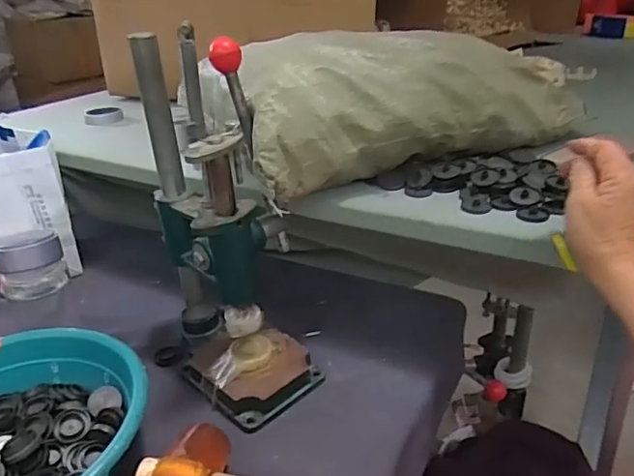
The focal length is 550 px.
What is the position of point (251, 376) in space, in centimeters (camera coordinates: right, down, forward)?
(-7.4, 15.7, 62.5)

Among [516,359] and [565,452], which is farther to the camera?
[516,359]

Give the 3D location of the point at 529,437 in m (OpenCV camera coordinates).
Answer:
(0.328, 0.308, 0.847)

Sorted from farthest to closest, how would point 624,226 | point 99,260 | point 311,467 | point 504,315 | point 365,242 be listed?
1. point 504,315
2. point 99,260
3. point 365,242
4. point 311,467
5. point 624,226

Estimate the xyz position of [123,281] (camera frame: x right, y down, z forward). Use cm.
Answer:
(-32.2, 7.2, 91.8)

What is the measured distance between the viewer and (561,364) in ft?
4.042

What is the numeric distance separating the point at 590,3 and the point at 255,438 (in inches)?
78.18

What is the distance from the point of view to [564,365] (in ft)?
4.024

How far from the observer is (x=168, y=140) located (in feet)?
1.984

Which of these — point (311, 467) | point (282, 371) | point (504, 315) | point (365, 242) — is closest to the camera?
point (311, 467)

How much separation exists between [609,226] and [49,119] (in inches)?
45.71

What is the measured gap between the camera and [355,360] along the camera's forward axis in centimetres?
67.3

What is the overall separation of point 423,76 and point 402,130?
76mm

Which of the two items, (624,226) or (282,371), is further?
(282,371)

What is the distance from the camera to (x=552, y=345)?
125.3cm

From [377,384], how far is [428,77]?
1.207ft

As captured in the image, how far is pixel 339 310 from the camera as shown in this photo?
764mm

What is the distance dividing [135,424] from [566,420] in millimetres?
1050

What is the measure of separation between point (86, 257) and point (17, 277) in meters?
0.372

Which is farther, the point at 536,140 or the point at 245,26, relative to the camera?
the point at 245,26

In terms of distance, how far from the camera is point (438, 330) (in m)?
0.712

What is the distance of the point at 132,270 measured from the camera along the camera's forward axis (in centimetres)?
95.0

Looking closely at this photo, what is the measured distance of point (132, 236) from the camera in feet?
3.602
